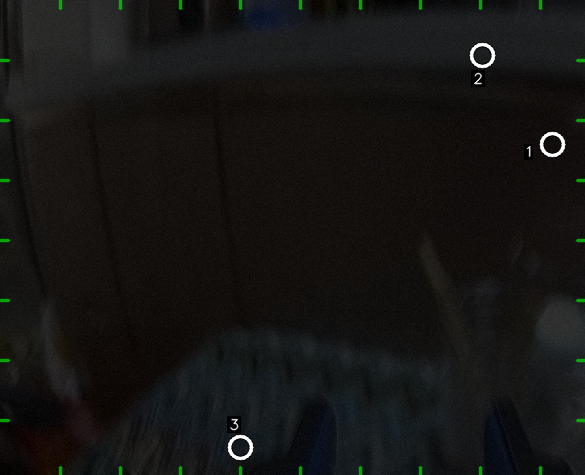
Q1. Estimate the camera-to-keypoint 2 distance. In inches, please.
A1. 15.2 inches

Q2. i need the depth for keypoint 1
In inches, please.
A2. 14.9 inches

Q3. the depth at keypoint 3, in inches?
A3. 16.9 inches

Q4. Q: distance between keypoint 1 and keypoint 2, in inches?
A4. 3.7 inches

